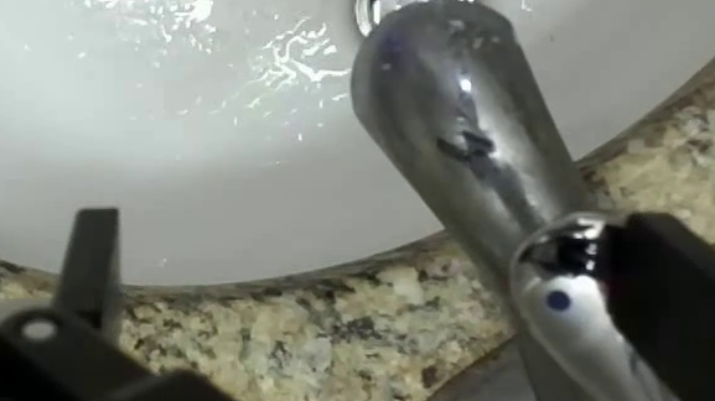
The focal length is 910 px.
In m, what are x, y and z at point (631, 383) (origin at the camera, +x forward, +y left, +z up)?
(0.230, -0.062, -0.042)

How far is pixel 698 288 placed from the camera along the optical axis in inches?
5.71

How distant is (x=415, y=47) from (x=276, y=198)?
0.107 m

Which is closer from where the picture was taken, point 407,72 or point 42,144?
point 407,72

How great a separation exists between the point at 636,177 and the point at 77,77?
177 mm

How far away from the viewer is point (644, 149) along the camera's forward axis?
11.16 inches

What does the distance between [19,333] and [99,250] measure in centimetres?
2.7

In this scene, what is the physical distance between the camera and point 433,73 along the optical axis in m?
0.211

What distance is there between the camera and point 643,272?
0.531ft

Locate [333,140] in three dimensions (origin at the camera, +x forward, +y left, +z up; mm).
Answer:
(297, 8, 20)

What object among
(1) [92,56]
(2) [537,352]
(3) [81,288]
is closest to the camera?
(3) [81,288]

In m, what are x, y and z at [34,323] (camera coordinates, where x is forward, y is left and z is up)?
(0.112, 0.041, -0.016)

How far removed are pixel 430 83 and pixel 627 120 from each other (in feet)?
0.328

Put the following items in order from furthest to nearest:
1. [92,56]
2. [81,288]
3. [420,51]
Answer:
[92,56] → [420,51] → [81,288]

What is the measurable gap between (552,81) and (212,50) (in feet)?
0.343

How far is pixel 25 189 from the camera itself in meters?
0.307

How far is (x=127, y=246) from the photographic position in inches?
12.33

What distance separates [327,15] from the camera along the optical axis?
0.282 m

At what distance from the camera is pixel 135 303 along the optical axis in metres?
0.305

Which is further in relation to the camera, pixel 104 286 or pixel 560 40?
pixel 560 40

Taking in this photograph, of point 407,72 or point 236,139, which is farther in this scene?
point 236,139

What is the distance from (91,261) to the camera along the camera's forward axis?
0.131m

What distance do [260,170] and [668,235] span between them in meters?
0.168
